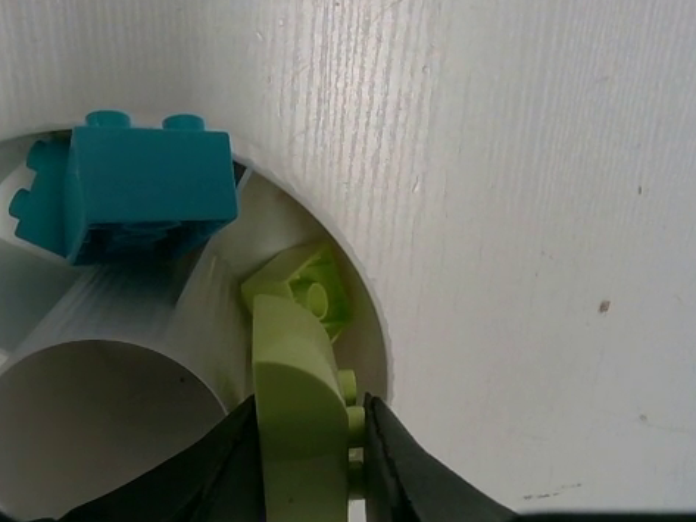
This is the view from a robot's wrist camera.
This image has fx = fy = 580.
fingertip-to-lime green lego @ column 300, row 274 lateral offset (inches) ... left by 0.2
remaining stroke from the gripper tips to the lime green lego @ column 300, row 274 (inches) ... 2.1
